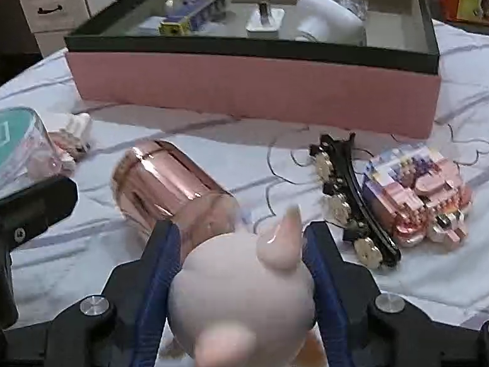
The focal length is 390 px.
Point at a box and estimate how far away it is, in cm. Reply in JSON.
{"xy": [472, 0], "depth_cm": 100.1}
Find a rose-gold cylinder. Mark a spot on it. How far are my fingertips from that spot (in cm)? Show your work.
Where the fingertips would meet: at (241, 243), depth ≈ 12.9 cm
Rose-gold cylinder: at (156, 182), depth ≈ 16.9 cm
Forward = object depth - fingertip depth = 16.9 - 12.9 = 4.0 cm
Right of the fingertips ≈ -3.7 cm
Down from the fingertips ≈ -1.6 cm
Total distance = √(forward² + right² + down²) = √(4.0² + (-3.7)² + (-1.6)²) = 5.7 cm
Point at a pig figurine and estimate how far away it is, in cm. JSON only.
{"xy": [240, 297], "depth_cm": 8.4}
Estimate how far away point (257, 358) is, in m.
0.083
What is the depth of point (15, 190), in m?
0.118
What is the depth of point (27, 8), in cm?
113.7
